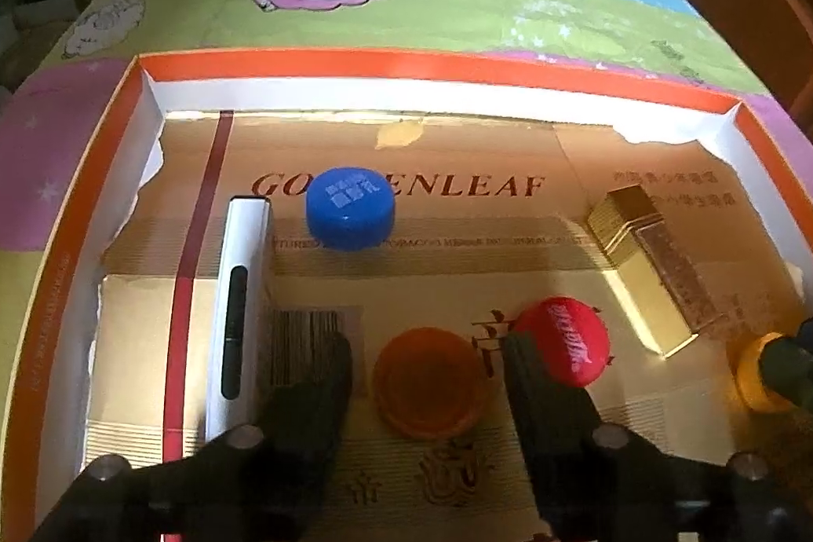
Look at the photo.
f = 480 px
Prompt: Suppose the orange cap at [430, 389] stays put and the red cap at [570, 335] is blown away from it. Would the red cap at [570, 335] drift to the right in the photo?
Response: yes

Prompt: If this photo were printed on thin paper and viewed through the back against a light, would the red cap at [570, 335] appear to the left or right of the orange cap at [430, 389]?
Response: left

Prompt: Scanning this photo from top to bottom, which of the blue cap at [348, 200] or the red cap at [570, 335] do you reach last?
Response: the red cap

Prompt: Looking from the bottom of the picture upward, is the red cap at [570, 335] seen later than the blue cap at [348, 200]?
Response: no

